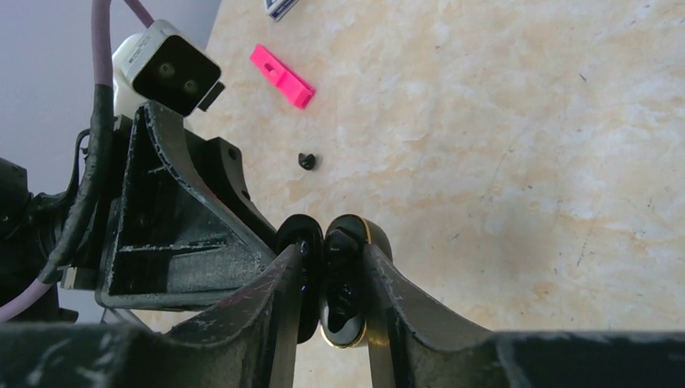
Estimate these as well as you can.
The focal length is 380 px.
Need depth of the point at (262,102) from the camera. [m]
0.512 metres
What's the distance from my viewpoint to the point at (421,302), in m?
0.090 metres
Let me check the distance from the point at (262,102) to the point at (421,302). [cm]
46.4 centimetres
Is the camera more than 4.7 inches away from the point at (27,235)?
Yes
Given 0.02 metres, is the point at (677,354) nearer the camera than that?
No
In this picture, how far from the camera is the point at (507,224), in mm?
277 millimetres
